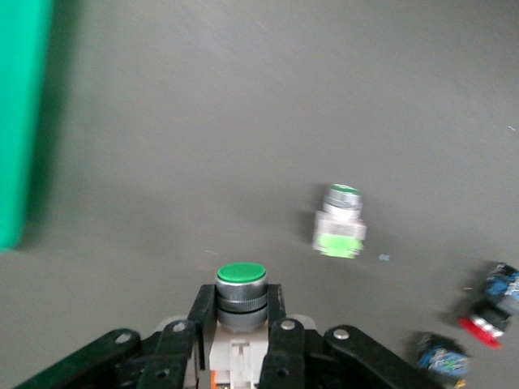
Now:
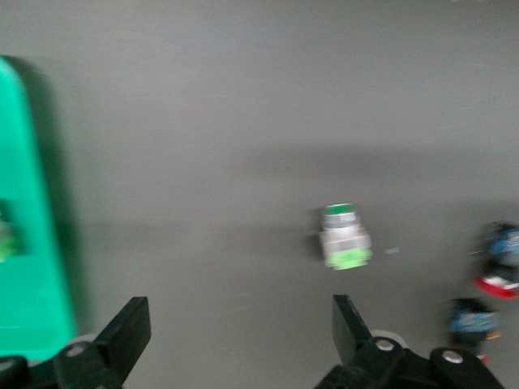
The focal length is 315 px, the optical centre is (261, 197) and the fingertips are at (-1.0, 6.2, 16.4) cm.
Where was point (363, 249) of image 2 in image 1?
[356, 240]
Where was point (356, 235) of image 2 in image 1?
[354, 222]
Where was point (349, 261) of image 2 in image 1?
[338, 248]
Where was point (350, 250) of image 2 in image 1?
[343, 237]
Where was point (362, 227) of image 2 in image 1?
[362, 220]
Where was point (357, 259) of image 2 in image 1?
[346, 249]
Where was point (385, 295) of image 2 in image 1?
[360, 302]
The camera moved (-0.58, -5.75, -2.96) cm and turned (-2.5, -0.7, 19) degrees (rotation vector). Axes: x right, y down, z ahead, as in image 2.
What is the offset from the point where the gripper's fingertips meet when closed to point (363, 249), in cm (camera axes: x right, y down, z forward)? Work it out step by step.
Match in image 1: (356, 240)
Lens distortion: small
With the camera's turn undone = (356, 240) rotated by (2.5, 0.7, -19) degrees = (366, 193)
Disparity in y = 193 − 249 = -56 px
Pixels from centre = 193 − 197 = -4 px
Depth = (focal length × move down − pixels from centre × move ahead) / disparity = (315 × (-5.75) − (-4) × (-2.96)) / (-56) = (-1811.25 − 11.84) / (-56) = -1823.09 / (-56) = 32.6 cm
Right of the camera = (x − centre x) × depth / focal length = (363 − 261) × 32.6 / 315 = 10.6 cm
Down from the camera = (y − centre y) × depth / focal length = (249 − 197) × 32.6 / 315 = 5.4 cm
Offset = (right, down, depth) − fingertips = (10.6, 5.4, 32.6) − (-1.0, 6.2, 16.4) = (11.6, -0.8, 16.2) cm
Would closing now pinch that exact spot? no
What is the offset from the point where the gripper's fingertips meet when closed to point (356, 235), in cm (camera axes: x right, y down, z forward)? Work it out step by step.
Match in image 1: (354, 222)
Lens distortion: small
With the camera's turn undone = (354, 222) rotated by (2.5, 0.7, -19) degrees = (359, 176)
Disparity in y = 176 − 235 = -59 px
Pixels from centre = 176 − 197 = -21 px
Depth = (focal length × move down − pixels from centre × move ahead) / disparity = (315 × (-5.75) − (-21) × (-2.96)) / (-59) = (-1811.25 − 62.16) / (-59) = -1873.41 / (-59) = 31.8 cm
Right of the camera = (x − centre x) × depth / focal length = (356 − 261) × 31.8 / 315 = 9.6 cm
Down from the camera = (y − centre y) × depth / focal length = (235 − 197) × 31.8 / 315 = 3.8 cm
Offset = (right, down, depth) − fingertips = (9.6, 3.8, 31.8) − (-1.0, 6.2, 16.4) = (10.6, -2.4, 15.4) cm
Would closing now pinch that exact spot? no
